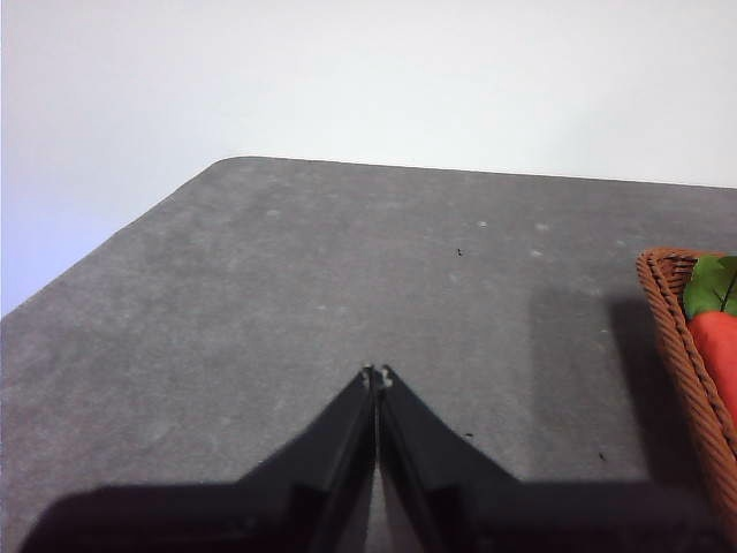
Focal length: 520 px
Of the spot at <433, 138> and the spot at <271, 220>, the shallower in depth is the spot at <271, 220>.
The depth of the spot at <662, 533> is 2.0 in.
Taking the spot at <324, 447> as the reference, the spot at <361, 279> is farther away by 14.4 in.
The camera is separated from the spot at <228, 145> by 29.8 in.
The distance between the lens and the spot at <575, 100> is 26.7 in.
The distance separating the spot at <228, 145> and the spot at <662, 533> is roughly 30.5 in.
